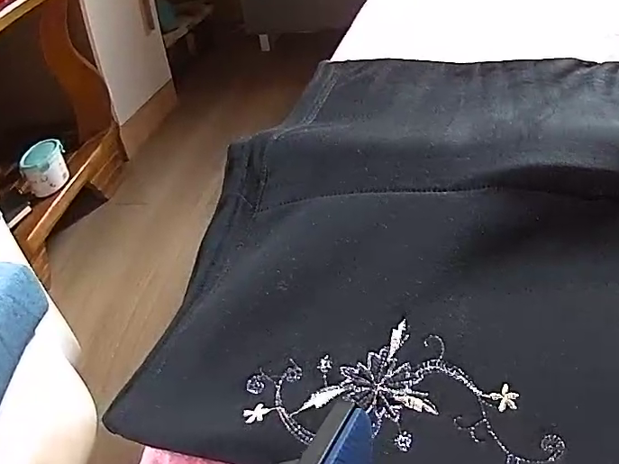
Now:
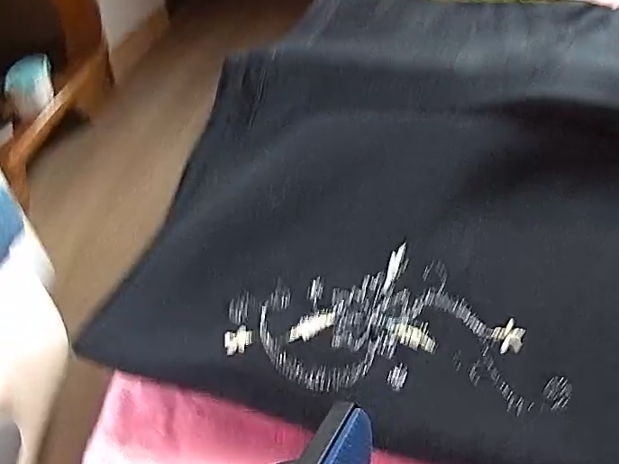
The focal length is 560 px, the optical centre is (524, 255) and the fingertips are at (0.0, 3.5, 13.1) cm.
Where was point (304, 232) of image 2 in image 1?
[311, 310]
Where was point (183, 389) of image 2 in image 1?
[208, 460]
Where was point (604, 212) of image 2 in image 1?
[591, 271]
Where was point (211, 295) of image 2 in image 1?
[228, 373]
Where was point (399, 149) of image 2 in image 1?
[396, 226]
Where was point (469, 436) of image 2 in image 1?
out of view
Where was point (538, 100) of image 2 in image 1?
[524, 167]
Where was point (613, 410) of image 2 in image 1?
[607, 460]
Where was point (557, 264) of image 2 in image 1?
[548, 326]
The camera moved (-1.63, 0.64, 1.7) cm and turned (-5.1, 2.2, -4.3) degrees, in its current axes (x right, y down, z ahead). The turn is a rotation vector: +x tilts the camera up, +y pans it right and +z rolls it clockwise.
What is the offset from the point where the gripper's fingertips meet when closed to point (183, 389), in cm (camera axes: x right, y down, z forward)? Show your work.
In image 1: (208, 460)
Lens distortion: too large to triangulate
Estimated depth ≈ 20.6 cm
Right of the camera ≈ -14.9 cm
Down from the camera ≈ 5.8 cm
Offset = (right, down, depth) - fingertips = (-14.9, 5.8, 20.6) - (0.0, 3.5, 13.1) = (-14.9, 2.3, 7.5) cm
Would the fingertips close on that exact spot? no
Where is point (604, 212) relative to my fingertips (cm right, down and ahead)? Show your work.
In image 1: (591, 271)
Lens distortion: small
Corrected for the turn = (591, 271) rotated by (5.1, -2.2, 4.3) degrees = (570, 225)
Disparity in x = 570 - 604 = -34 px
Pixels from centre = 570 - 524 = 46 px
Depth = (focal length * move right - pixels from centre * move ahead) / disparity = (560 * (-1.63) - 46 * 1.7) / (-34) = (-912.8 - 78.2) / (-34) = -991 / (-34) = 29.1 cm
Right of the camera = (x - centre x) * depth / focal length = (604 - 524) * 29.1 / 560 = 4.2 cm
Down from the camera = (y - centre y) * depth / focal length = (212 - 255) * 29.1 / 560 = -2.2 cm
Offset = (right, down, depth) - fingertips = (4.2, -2.2, 29.1) - (0.0, 3.5, 13.1) = (4.2, -5.7, 16.0) cm
Would the fingertips close on that exact spot? no
